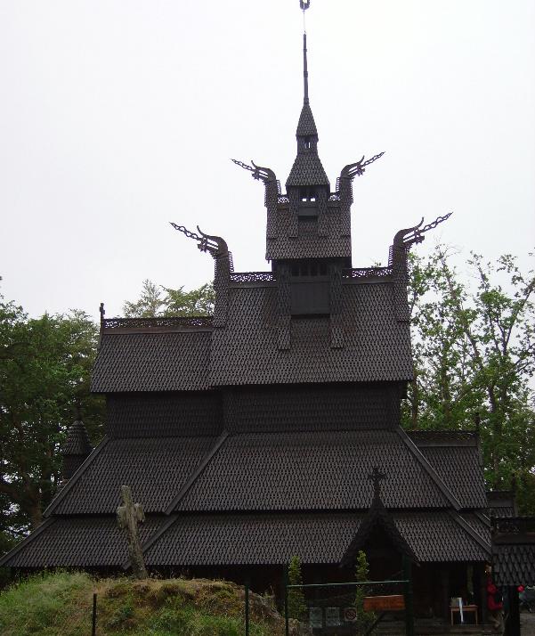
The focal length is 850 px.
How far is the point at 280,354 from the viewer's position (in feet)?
91.6

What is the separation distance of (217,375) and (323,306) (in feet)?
15.0

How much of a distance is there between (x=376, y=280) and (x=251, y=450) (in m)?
7.78

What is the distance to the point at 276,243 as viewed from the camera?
96.6ft

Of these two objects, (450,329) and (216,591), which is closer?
(216,591)

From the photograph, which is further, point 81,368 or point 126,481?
point 81,368

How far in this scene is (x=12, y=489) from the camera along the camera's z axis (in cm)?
3500

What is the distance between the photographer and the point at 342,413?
88.5 feet

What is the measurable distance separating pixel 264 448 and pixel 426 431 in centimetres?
517

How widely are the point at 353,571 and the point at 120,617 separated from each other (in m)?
9.34

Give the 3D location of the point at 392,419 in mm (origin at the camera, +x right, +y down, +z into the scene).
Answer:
(3940, 3222, 26812)

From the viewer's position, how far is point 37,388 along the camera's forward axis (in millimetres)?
33188

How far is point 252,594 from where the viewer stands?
16.8 metres

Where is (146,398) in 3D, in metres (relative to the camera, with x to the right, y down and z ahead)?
(-4.02, 2.67, 28.14)

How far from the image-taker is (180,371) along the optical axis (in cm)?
2828

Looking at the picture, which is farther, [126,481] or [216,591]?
[126,481]

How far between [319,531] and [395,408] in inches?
199

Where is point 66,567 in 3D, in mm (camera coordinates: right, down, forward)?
(-5649, 7011, 23812)

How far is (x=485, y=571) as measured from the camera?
946 inches

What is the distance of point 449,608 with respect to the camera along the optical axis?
922 inches

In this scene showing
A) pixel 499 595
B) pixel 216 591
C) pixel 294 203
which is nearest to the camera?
pixel 216 591

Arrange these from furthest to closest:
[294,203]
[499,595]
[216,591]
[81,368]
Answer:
[81,368]
[294,203]
[499,595]
[216,591]

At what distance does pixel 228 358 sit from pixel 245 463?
372cm
